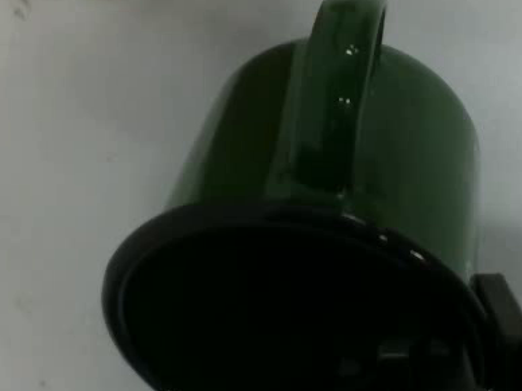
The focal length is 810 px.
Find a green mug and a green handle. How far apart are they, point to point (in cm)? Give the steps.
Green mug: pixel (293, 179), depth ~ 15.3 cm
Green handle: pixel (343, 45), depth ~ 15.6 cm
Offset in the image plane ~ 2.8 cm
Depth offset = 15.6 - 15.3 = 0.3 cm
Total distance = sqrt(offset in the image plane**2 + depth offset**2) = sqrt(2.8**2 + 0.3**2) = 2.8 cm
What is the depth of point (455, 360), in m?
0.15
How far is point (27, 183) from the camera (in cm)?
28.9
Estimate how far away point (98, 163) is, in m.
0.28
